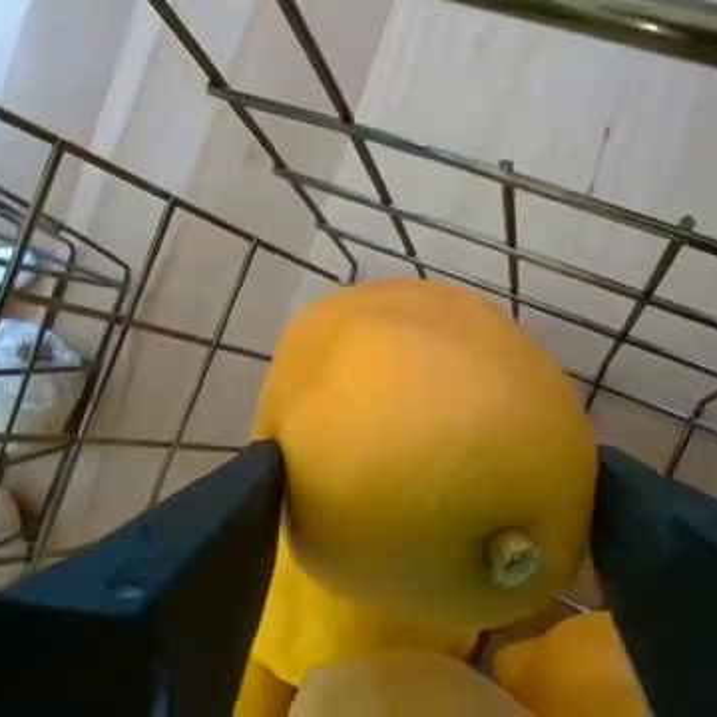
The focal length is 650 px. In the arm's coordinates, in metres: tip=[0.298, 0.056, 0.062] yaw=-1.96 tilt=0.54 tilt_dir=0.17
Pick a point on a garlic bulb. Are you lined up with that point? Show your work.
Garlic bulb: pixel (54, 389)
Where the gripper would land: (435, 477)
Error right in the image ≈ -0.145 m
Error up in the image ≈ 0.022 m
Image right, in the arm's axes = (cos(yaw), sin(yaw)) = (cos(-1.96), sin(-1.96)) = (-0.379, -0.925)
Image up, in the arm's axes = (-sin(yaw), cos(yaw)) = (0.925, -0.379)
Move = error right × image right + error up × image up = -0.145 × (-0.379, -0.925) + 0.022 × (0.925, -0.379) = (0.075, 0.126) m
Goal = tip + move = (0.298, 0.056) + (0.075, 0.126) = (0.373, 0.182) m
Distance to move = √(0.075² + 0.126²) = 0.147 m
Lined up (within 0.02 m)? 0.147 ≥ 0.02, so no
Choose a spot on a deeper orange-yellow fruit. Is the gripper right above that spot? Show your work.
Deeper orange-yellow fruit: pixel (421, 415)
Where the gripper would land: (435, 477)
Error right in the image ≈ 0.003 m
Error up in the image ≈ 0.010 m
Image right, in the arm's axes = (cos(yaw), sin(yaw)) = (cos(-1.96), sin(-1.96)) = (-0.379, -0.925)
Image up, in the arm's axes = (-sin(yaw), cos(yaw)) = (0.925, -0.379)
Move = error right × image right + error up × image up = 0.003 × (-0.379, -0.925) + 0.010 × (0.925, -0.379) = (0.008, -0.007) m
Goal = tip + move = (0.298, 0.056) + (0.008, -0.007) = (0.306, 0.049) m
Distance to move = √(0.008² + (-0.007)²) = 0.011 m
Lined up (within 0.02 m)? 0.011 < 0.02, so yes
